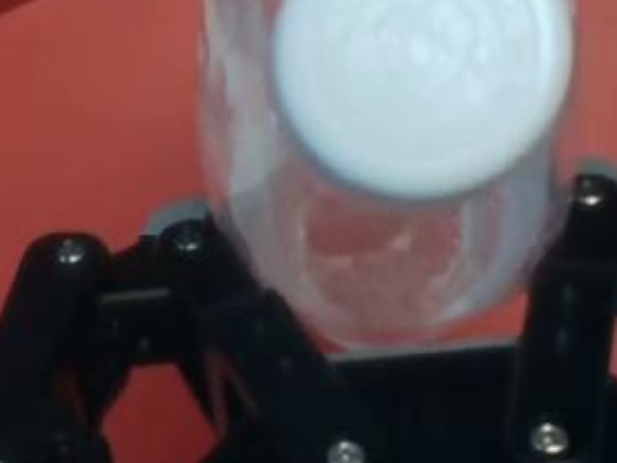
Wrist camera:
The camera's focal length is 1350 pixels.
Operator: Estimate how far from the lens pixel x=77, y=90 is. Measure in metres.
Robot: 0.378 m
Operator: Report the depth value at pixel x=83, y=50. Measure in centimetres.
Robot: 37.8 cm
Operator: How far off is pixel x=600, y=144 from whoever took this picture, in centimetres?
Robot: 37.9 cm
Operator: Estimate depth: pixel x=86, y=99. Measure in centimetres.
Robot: 37.8 cm
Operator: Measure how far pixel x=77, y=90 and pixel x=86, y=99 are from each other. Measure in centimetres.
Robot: 0.3 cm
